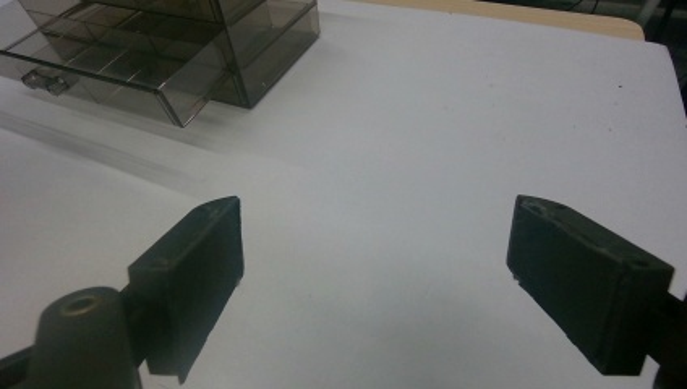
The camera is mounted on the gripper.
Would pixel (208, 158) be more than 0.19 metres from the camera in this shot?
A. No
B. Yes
B. Yes
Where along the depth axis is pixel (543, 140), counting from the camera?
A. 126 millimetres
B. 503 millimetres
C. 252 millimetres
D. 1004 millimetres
C. 252 millimetres
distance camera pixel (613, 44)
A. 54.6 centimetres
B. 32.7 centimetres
B. 32.7 centimetres
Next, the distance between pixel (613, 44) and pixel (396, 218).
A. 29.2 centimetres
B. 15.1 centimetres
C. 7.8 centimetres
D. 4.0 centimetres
A. 29.2 centimetres
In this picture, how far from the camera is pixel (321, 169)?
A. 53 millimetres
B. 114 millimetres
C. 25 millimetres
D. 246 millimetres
D. 246 millimetres
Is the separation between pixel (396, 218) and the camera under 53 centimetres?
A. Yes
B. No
A. Yes
